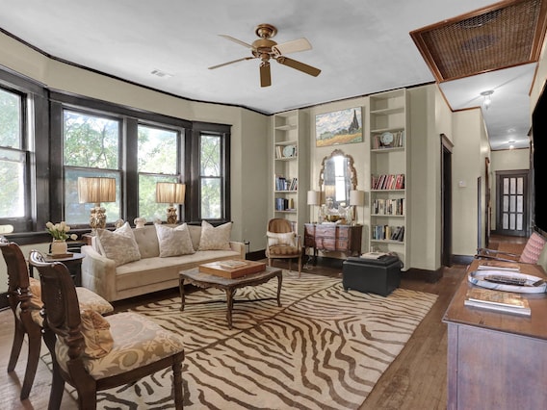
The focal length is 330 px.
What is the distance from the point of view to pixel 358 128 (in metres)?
5.51

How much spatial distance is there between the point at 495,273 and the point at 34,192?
4.81 metres

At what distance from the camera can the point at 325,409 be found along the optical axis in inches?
73.7

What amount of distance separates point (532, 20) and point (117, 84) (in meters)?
5.14

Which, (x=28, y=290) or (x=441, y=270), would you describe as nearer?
(x=28, y=290)

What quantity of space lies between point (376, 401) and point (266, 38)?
134 inches

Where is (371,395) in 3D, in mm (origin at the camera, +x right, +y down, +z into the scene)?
(608, 1180, 2001)

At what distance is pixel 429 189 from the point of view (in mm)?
4854

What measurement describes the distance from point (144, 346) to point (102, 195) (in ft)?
9.83

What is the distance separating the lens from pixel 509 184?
409 inches

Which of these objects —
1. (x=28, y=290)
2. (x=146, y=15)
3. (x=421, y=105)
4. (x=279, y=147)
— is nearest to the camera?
(x=28, y=290)

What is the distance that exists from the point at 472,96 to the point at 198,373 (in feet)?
18.4

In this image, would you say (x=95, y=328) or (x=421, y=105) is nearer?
(x=95, y=328)

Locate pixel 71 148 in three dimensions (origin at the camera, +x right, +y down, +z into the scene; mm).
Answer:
(-2773, -776, 4593)

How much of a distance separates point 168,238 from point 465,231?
5205 millimetres

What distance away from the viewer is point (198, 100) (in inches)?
234

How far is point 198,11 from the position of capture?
10.2 ft

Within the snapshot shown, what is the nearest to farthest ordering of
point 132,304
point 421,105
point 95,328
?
point 95,328
point 132,304
point 421,105

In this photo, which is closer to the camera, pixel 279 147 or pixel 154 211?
pixel 154 211

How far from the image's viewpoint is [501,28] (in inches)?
127

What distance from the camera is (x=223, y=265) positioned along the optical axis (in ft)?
11.5

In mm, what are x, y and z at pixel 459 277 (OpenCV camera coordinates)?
(2912, 1135, 4983)

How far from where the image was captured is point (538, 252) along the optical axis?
2.49 m
